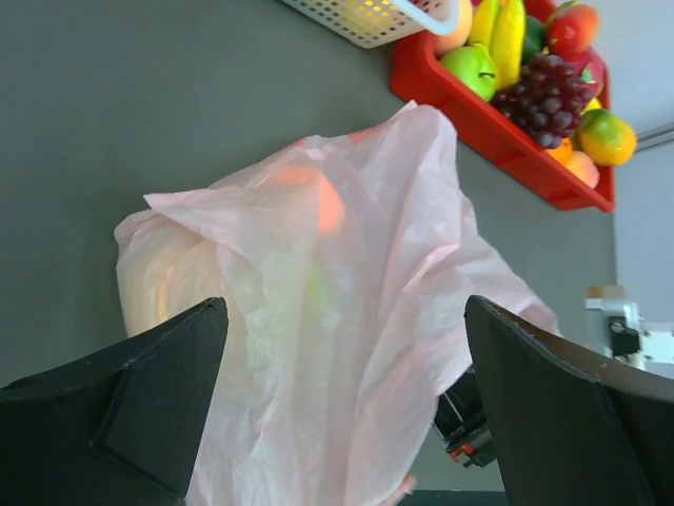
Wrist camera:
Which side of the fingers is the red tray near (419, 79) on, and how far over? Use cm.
right by 8.2 centimetres
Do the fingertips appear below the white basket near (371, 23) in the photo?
yes
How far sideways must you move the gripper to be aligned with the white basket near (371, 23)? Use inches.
right by 1.0 inches
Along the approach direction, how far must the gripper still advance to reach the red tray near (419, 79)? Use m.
0.364 metres
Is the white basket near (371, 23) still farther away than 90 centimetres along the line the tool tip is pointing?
no
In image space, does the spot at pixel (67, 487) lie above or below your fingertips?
below
